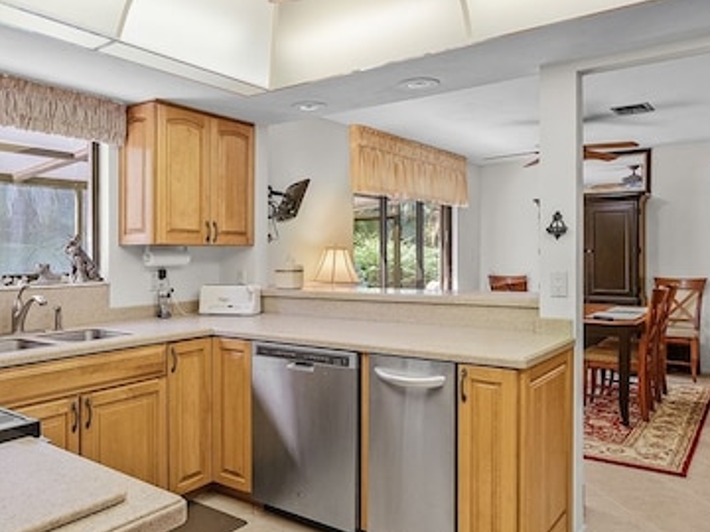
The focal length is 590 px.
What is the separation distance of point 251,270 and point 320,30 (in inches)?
66.8

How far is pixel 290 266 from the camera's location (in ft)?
12.7

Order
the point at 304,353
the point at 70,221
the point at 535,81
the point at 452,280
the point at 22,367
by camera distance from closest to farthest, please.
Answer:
1. the point at 22,367
2. the point at 304,353
3. the point at 70,221
4. the point at 535,81
5. the point at 452,280

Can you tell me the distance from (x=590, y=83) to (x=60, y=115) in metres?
3.40

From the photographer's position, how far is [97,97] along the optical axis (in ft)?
10.2

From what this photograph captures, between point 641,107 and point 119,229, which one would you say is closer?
point 119,229

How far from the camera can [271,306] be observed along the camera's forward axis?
149 inches

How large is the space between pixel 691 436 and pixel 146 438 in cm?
362

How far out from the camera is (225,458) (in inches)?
118

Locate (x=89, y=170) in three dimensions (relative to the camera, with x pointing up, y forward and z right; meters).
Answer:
(0.56, 3.32, -1.56)

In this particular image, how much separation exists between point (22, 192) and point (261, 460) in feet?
6.18

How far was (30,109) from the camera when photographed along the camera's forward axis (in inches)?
111

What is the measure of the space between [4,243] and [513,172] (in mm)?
5907

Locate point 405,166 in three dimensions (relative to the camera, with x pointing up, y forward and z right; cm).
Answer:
(98, 572, 47)

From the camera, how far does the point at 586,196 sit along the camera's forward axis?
21.7 feet

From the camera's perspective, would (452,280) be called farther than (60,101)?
Yes

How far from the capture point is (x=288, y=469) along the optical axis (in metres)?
2.77

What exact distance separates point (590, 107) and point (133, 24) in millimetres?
3707

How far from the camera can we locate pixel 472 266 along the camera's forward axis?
744 centimetres

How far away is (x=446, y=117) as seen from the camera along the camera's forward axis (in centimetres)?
503

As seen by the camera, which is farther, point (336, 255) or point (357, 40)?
point (336, 255)

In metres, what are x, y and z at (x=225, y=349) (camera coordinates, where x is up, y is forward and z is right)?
(-0.42, 2.99, -0.67)

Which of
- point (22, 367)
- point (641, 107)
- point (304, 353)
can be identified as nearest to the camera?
point (22, 367)
